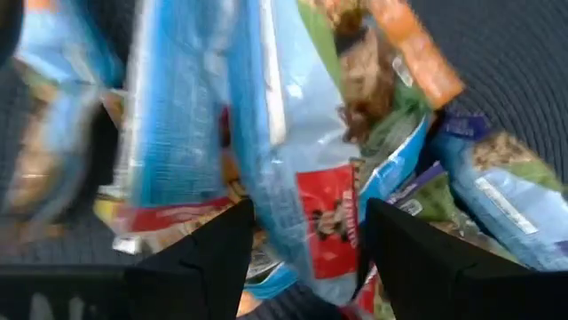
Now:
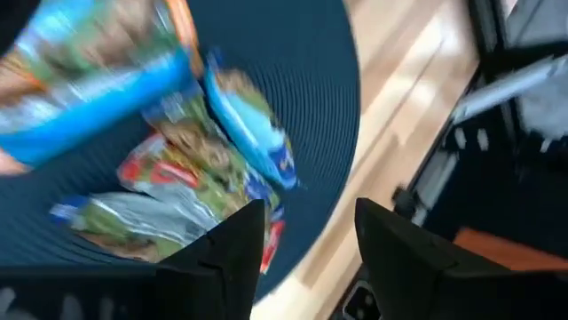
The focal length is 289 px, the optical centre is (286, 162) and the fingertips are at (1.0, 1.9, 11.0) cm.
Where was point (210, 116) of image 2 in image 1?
[460, 207]
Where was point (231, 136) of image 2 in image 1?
[493, 232]
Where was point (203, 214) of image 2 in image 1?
out of view
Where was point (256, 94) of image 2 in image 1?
[531, 162]
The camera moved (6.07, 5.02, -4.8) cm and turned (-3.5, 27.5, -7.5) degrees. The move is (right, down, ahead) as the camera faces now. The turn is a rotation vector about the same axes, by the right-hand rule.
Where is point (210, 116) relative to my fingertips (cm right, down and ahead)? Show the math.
Same point in image 1: (460, 207)
Lens distortion: small
Without the rotation = (460, 207) rotated by (3.5, -27.5, 7.5) degrees = (299, 195)
Parallax in x = 299 - 210 = 89 px
Pixels from centre = 299 - 286 = 13 px
Depth = (focal length · move right - pixels from centre · move ahead) / parallax = (289 · 6.07 - 13 · (-4.8)) / 89 = (1754.23 - (-62.4)) / 89 = 1816.63 / 89 = 20.4 cm
Right of the camera = (x - centre x) · depth / focal length = (210 - 286) · 20.4 / 289 = -5.4 cm
Down from the camera = (y - centre y) · depth / focal length = (116 - 162) · 20.4 / 289 = -3.2 cm
From the fingertips = (right, down, depth) - fingertips = (-5.4, -3.2, 20.4) - (1.0, 1.9, 11.0) = (-6.4, -5.1, 9.4) cm
Is that point where the fingertips would close? no
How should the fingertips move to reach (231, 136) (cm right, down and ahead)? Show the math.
Same point in image 1: (493, 232)
Lens distortion: small
Without the rotation = (493, 232) rotated by (3.5, -27.5, 7.5) degrees = (319, 216)
Parallax in x = 319 - 231 = 88 px
Pixels from centre = 319 - 286 = 33 px
Depth = (focal length · move right - pixels from centre · move ahead) / parallax = (289 · 6.07 - 33 · (-4.8)) / 88 = (1754.23 - (-158.4)) / 88 = 1912.63 / 88 = 21.7 cm
Right of the camera = (x - centre x) · depth / focal length = (231 - 286) · 21.7 / 289 = -4.1 cm
Down from the camera = (y - centre y) · depth / focal length = (136 - 162) · 21.7 / 289 = -2.0 cm
From the fingertips = (right, down, depth) - fingertips = (-4.1, -2.0, 21.7) - (1.0, 1.9, 11.0) = (-5.1, -3.9, 10.7) cm
Is that point where the fingertips would close? no
